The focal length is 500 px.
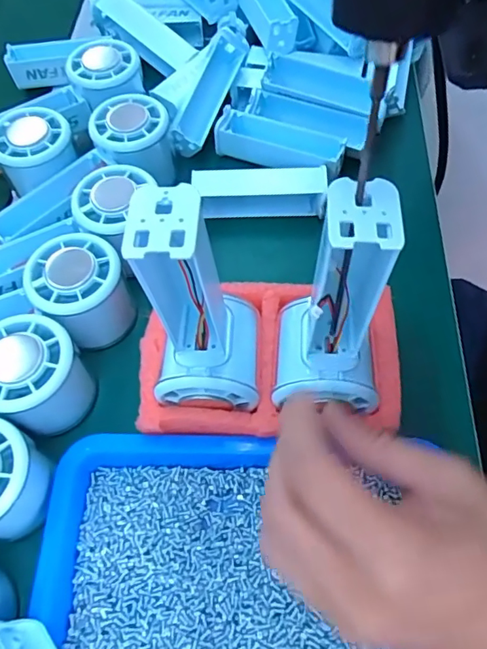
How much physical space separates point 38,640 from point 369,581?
165 millimetres

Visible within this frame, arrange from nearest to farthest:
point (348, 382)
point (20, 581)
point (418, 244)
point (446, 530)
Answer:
point (446, 530)
point (348, 382)
point (20, 581)
point (418, 244)

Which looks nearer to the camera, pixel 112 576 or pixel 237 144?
pixel 112 576

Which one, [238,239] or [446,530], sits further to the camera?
[238,239]

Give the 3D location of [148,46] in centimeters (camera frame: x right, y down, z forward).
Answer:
(-8.6, -25.2, 44.9)

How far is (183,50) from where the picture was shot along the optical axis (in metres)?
0.45

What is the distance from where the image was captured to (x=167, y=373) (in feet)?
0.84

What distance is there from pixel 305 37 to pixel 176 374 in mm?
349

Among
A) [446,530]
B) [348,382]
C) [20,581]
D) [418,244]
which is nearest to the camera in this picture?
[446,530]

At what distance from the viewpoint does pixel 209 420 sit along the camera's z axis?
267mm

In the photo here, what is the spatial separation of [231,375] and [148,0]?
42.8 centimetres

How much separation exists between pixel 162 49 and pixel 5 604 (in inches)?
17.14

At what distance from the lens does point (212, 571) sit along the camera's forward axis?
0.26 metres

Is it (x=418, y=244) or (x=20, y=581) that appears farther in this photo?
(x=418, y=244)

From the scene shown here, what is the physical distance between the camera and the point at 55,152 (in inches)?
13.71

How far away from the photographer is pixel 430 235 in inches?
14.24

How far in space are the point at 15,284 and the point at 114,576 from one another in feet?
0.62

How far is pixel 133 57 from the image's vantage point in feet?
1.28

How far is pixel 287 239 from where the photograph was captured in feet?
1.26

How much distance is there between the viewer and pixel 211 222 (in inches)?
15.21

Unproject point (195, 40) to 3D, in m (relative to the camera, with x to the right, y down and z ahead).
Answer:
(-0.047, -0.279, 0.487)

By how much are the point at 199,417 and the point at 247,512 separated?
2.42 inches

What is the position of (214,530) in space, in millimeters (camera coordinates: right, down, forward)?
(-16, 113, 272)
